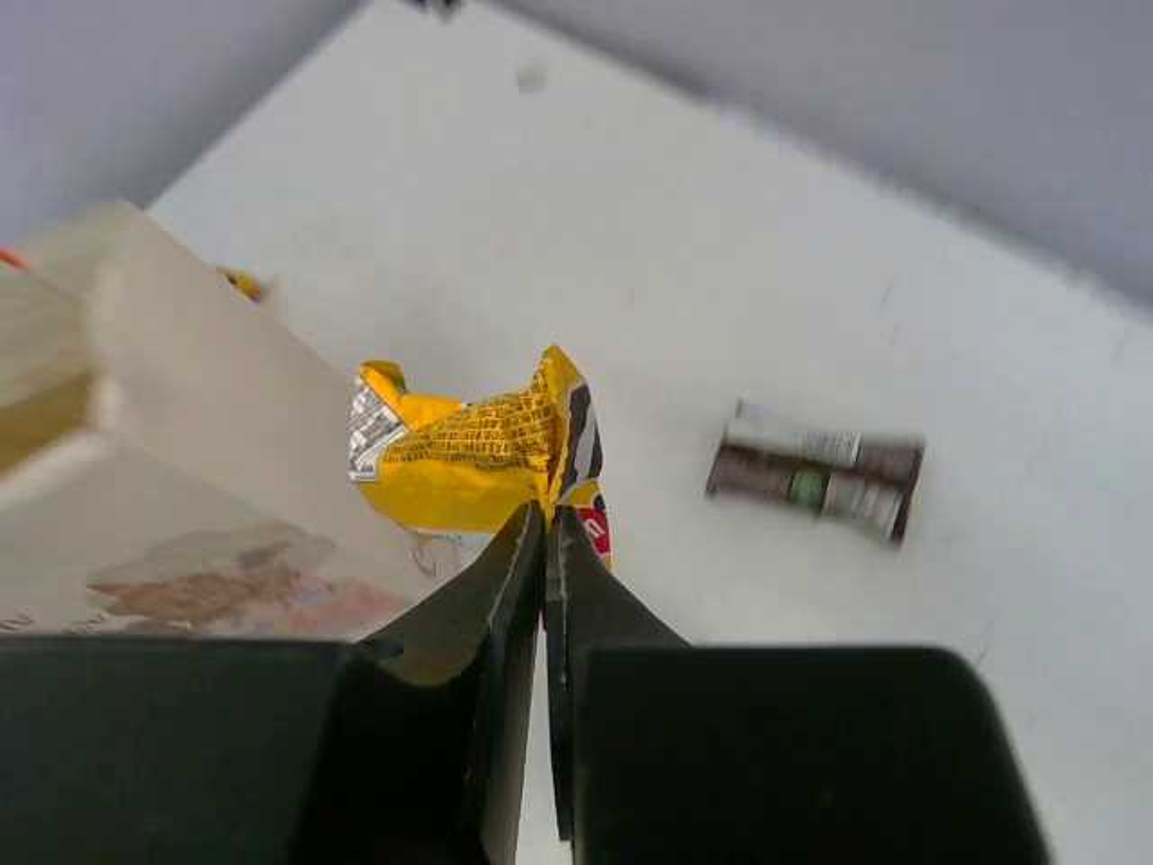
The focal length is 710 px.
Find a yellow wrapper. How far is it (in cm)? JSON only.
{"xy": [445, 467], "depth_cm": 15.5}
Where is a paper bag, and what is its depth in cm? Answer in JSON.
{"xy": [177, 496], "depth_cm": 27.6}
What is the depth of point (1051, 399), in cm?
43.4
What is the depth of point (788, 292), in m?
0.513
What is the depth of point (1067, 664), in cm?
37.5
